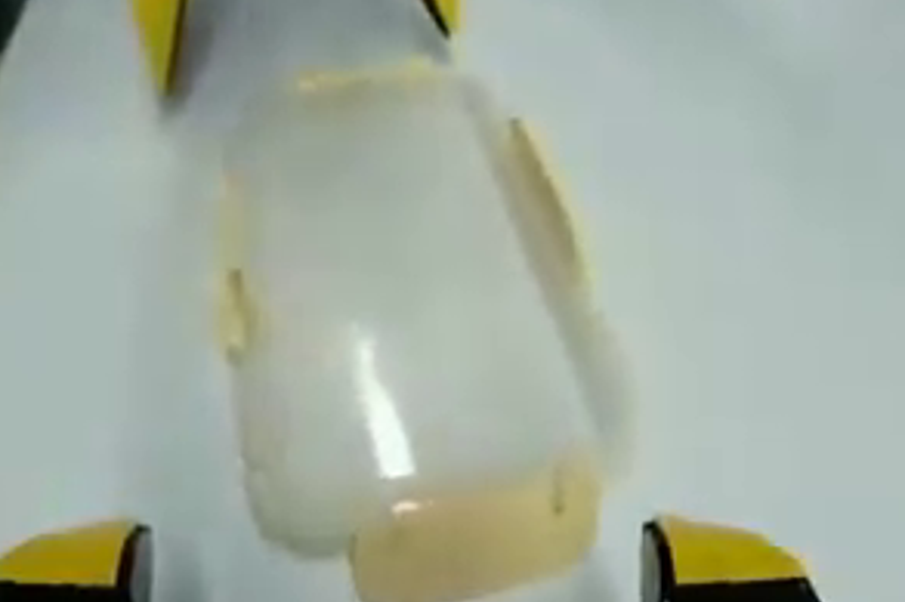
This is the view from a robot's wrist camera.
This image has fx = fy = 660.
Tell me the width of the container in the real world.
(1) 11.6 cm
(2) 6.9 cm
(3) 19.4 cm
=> (1) 11.6 cm
